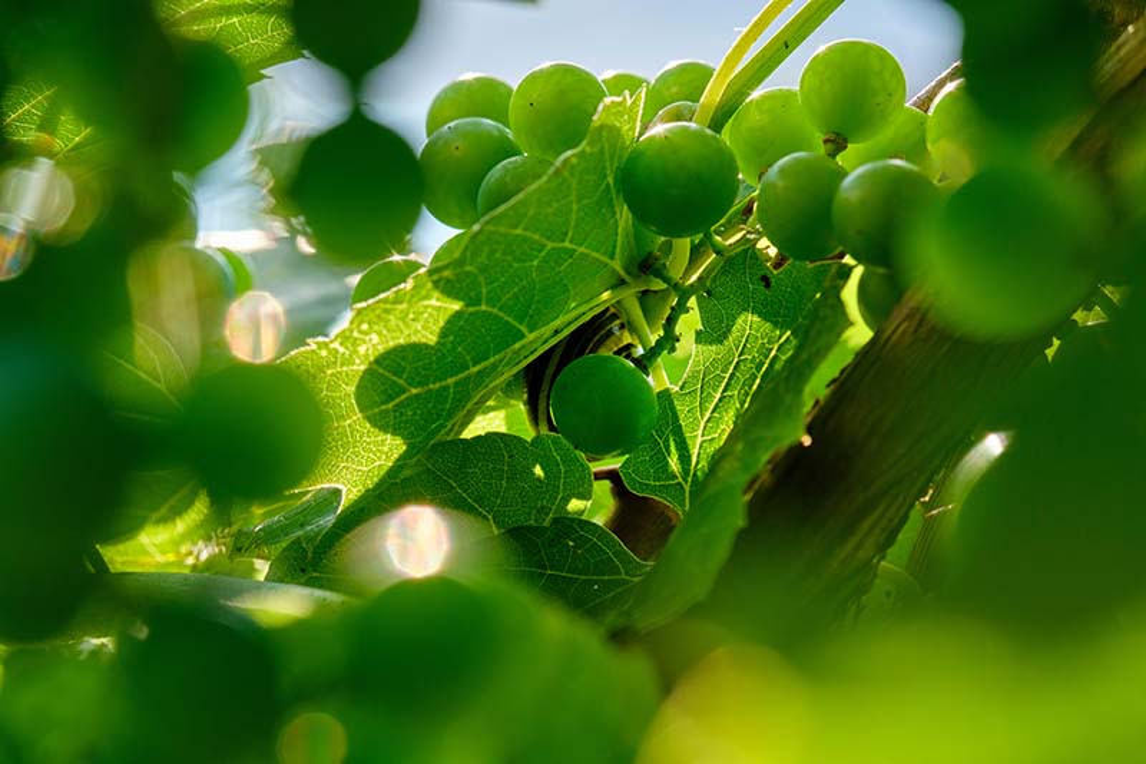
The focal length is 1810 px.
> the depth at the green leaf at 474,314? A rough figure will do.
approx. 24 centimetres
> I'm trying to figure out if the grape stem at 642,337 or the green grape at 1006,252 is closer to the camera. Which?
the green grape
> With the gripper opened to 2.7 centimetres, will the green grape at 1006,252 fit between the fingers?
yes
